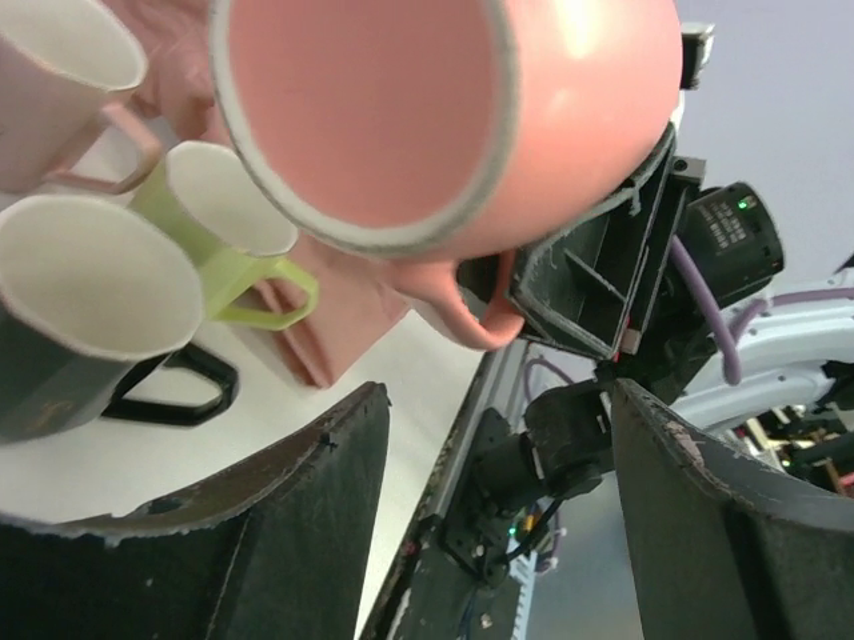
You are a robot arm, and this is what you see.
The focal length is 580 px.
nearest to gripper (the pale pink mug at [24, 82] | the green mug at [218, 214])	The green mug.
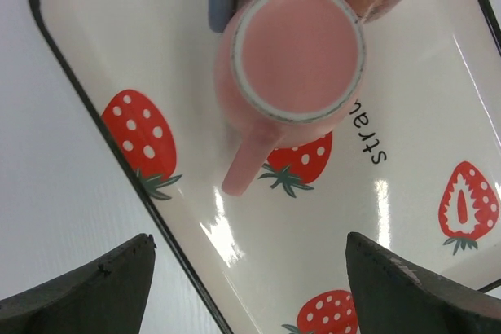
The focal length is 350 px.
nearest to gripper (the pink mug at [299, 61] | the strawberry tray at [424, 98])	The pink mug.
